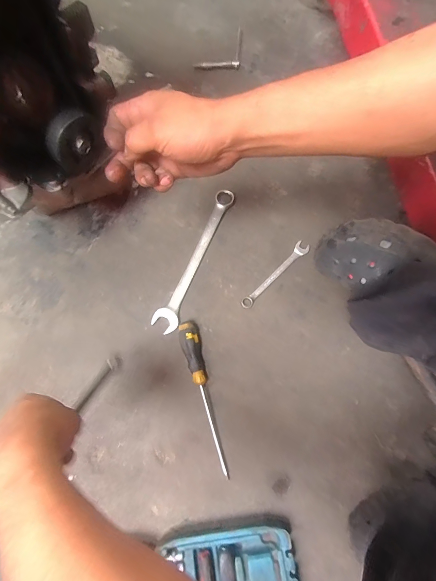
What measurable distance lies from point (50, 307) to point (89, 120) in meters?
0.32

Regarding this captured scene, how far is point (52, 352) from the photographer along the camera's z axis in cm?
53.4

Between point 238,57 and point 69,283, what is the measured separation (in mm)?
581

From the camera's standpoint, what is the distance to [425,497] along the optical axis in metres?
0.38

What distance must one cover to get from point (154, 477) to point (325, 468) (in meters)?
0.27

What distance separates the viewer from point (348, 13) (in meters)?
0.50

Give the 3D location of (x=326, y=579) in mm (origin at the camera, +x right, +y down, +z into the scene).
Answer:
(159, 423, 455)

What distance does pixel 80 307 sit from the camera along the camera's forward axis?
0.54m

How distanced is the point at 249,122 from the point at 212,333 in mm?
351

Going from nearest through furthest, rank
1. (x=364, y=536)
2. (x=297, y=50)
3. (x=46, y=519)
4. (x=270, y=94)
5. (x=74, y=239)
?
1. (x=46, y=519)
2. (x=270, y=94)
3. (x=364, y=536)
4. (x=74, y=239)
5. (x=297, y=50)

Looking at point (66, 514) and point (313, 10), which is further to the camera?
point (313, 10)

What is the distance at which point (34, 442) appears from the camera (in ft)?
0.77

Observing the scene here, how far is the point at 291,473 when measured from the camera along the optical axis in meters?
0.49

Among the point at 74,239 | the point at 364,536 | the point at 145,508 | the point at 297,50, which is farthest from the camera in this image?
the point at 297,50

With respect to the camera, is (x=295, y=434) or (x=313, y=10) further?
(x=313, y=10)

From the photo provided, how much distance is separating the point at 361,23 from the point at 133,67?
443 millimetres

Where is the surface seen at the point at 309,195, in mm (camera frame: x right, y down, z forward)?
(172, -178, 580)

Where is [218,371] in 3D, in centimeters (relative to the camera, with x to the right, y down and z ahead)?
(0.1, 13.6, 52.4)

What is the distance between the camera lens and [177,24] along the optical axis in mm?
696

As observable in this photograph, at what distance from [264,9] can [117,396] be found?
2.896 ft

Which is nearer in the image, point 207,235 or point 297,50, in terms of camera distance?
point 207,235

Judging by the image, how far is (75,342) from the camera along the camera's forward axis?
1.756 feet

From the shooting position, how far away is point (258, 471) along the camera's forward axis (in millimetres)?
491
